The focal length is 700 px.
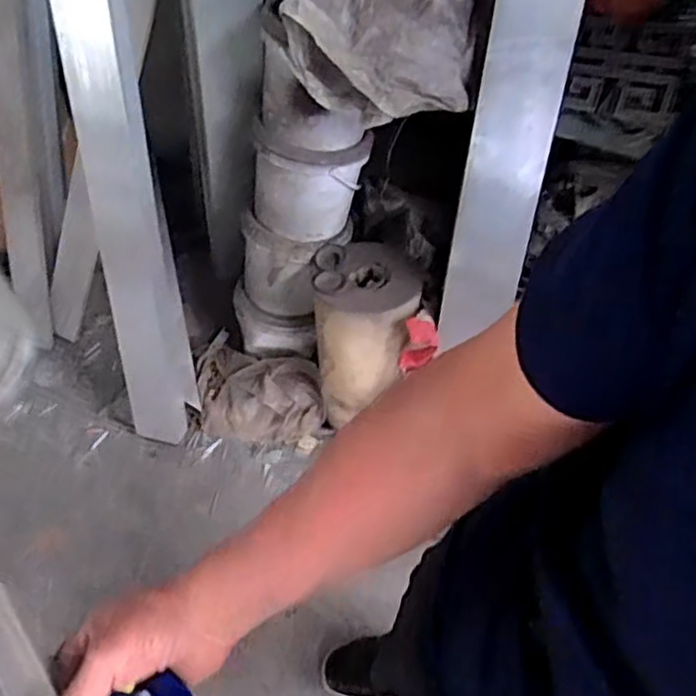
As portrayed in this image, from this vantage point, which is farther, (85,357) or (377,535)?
(85,357)

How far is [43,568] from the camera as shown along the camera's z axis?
127.1 cm

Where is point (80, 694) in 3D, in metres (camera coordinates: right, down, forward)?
(-0.164, 0.211, 0.419)

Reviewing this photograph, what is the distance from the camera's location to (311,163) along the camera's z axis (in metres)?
1.188

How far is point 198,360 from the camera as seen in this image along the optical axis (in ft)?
5.201

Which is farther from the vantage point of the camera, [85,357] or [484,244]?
[85,357]

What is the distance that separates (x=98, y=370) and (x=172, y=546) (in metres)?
0.449

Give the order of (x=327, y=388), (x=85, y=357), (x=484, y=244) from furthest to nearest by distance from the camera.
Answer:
(x=85, y=357), (x=327, y=388), (x=484, y=244)

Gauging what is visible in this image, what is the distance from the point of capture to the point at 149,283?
136.6 centimetres

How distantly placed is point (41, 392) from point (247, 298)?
19.57 inches

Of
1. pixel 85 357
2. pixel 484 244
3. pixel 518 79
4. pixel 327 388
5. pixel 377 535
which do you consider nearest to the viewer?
pixel 377 535

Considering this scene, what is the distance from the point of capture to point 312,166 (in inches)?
47.04

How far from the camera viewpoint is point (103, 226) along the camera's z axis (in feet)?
4.152

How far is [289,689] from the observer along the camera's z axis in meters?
1.285

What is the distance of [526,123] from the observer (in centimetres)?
108.8

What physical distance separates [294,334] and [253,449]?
264 millimetres

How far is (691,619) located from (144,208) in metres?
1.145

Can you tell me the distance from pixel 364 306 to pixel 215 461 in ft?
1.686

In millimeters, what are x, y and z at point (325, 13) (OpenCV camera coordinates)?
(-34, -469, 964)

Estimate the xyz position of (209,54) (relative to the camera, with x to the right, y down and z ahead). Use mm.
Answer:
(-223, -471, 1091)

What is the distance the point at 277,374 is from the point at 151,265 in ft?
1.167

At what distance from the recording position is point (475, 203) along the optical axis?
3.765 ft

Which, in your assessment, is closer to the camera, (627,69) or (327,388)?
(627,69)
